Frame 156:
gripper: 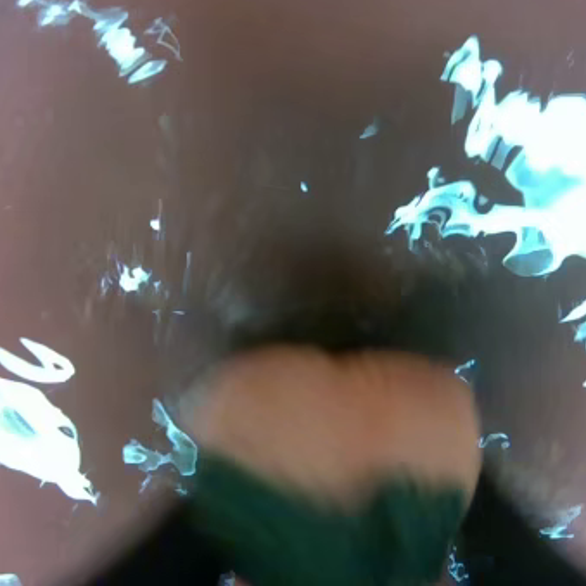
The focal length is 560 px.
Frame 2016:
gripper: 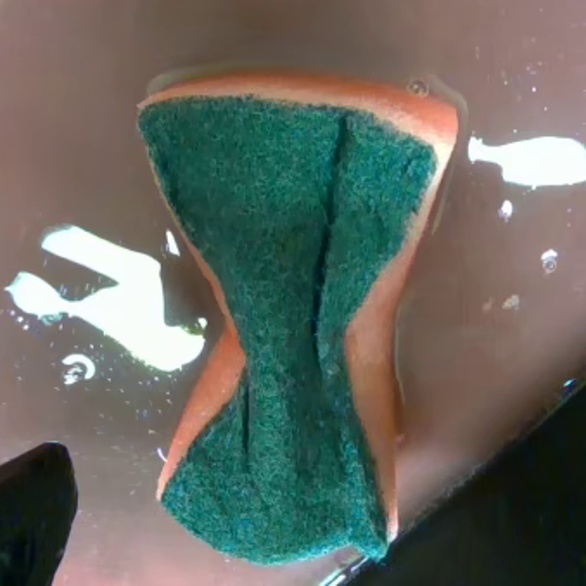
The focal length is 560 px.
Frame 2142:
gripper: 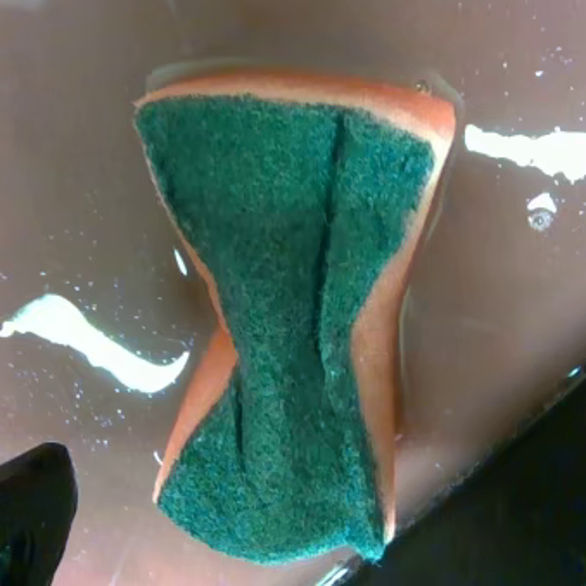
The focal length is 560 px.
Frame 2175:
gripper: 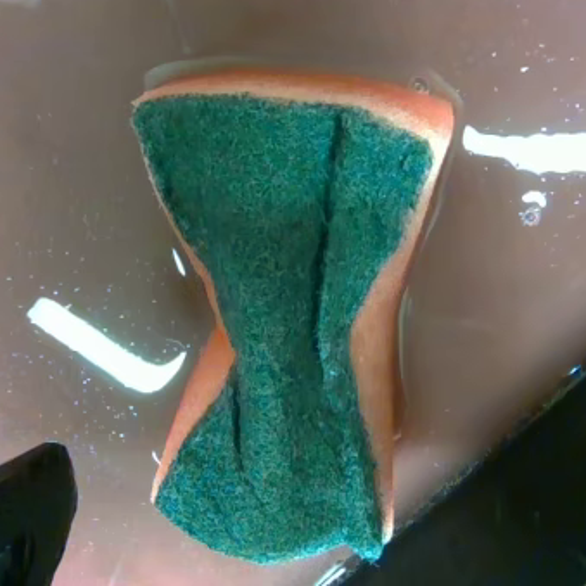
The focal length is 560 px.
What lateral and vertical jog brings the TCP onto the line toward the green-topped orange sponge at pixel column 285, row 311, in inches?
0.4 to the left / 1.0 up

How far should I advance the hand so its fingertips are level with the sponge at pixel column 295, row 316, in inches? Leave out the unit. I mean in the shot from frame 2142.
0.5

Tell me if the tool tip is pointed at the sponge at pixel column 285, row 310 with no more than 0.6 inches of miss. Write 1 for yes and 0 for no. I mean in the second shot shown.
0

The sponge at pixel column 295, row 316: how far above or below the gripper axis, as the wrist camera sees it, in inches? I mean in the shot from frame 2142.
0.9 up

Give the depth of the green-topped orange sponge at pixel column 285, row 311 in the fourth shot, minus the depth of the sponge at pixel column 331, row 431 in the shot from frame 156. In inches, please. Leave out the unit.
1.0

